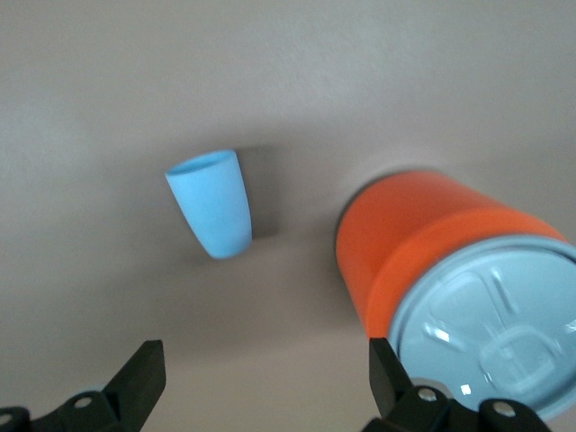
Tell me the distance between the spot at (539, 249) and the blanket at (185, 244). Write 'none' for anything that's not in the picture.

none

